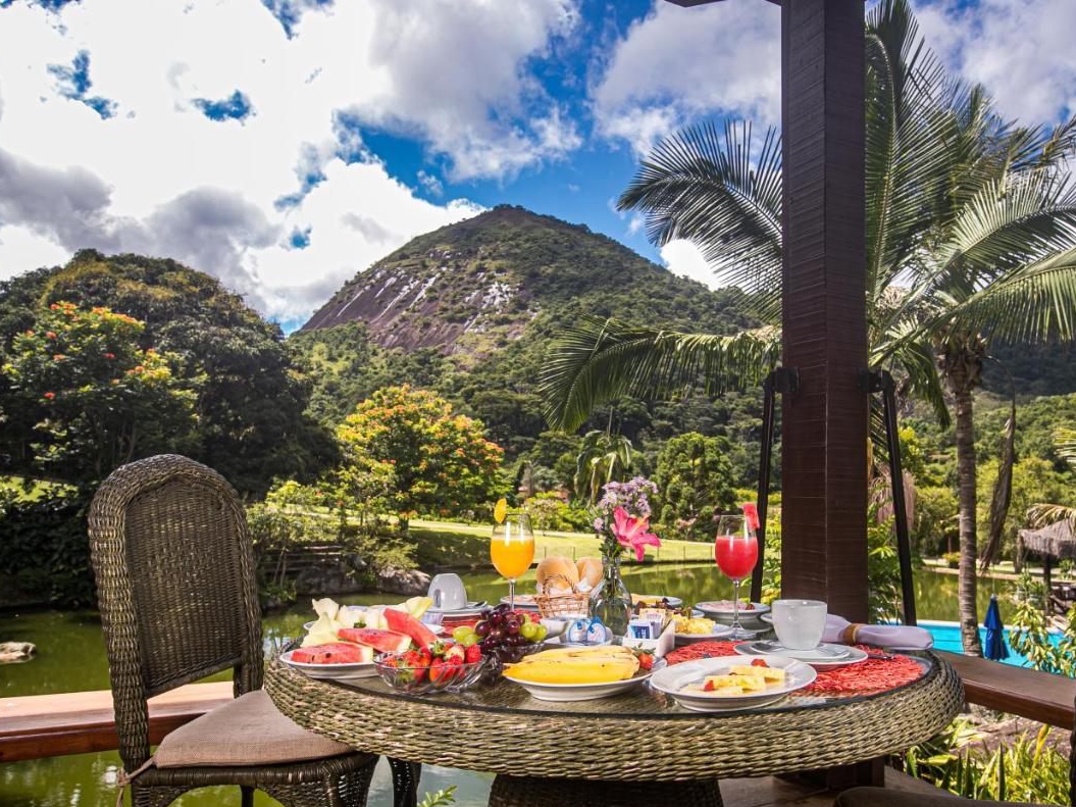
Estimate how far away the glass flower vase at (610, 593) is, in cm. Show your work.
Edge pixels: (618, 558), (610, 633)
Physical size ≈ 12.1 cm
Apparent size = √((618 − 610)² + (633 − 558)²) = 75 px
Focal length ≈ 770 px
Distance = focal length × physical size ÷ apparent size = 770 × 12.1 ÷ 75 = 124.2 cm
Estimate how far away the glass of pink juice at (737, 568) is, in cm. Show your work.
Edge pixels: (736, 514), (736, 636)
Physical size ≈ 20.6 cm
Apparent size = 636 − 514 = 122 px
Distance = focal length × physical size ÷ apparent size = 770 × 20.6 ÷ 122 = 130.0 cm
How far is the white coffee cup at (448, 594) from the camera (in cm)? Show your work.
Edge pixels: (427, 592), (466, 592)
Physical size ≈ 7.2 cm
Apparent size = 466 − 427 = 39 px
Distance = focal length × physical size ÷ apparent size = 770 × 7.2 ÷ 39 = 142.2 cm
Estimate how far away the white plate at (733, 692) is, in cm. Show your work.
Edge pixels: (649, 685), (816, 672)
Physical size ≈ 19.8 cm
Apparent size = √((816 − 649)² + (685 − 672)²) = 168 px
Distance = focal length × physical size ÷ apparent size = 770 × 19.8 ÷ 168 = 90.8 cm
